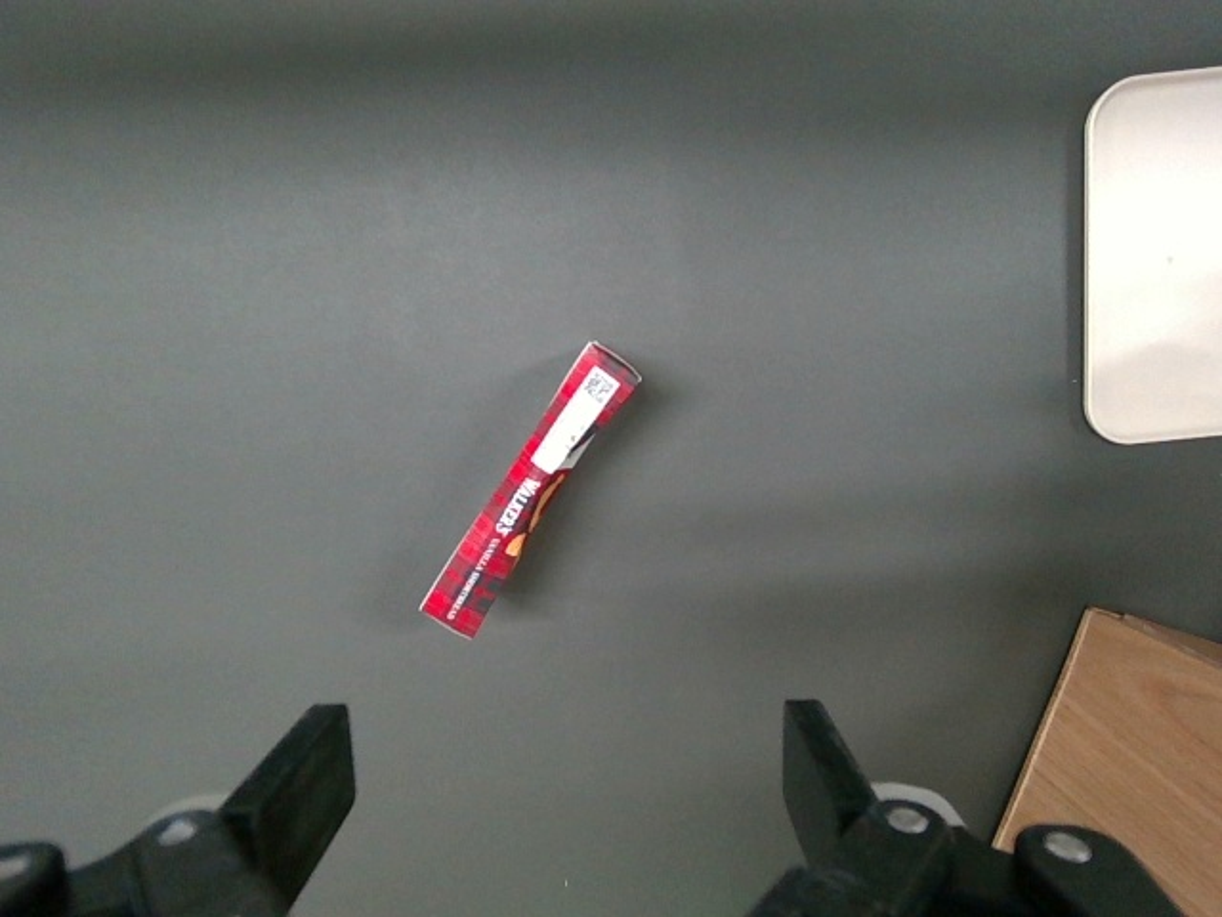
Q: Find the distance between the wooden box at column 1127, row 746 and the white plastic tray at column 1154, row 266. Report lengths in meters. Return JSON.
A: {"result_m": 0.349}
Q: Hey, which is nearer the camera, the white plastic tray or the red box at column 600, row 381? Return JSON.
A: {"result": "red box"}
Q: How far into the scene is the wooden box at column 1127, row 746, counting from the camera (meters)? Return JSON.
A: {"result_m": 0.517}
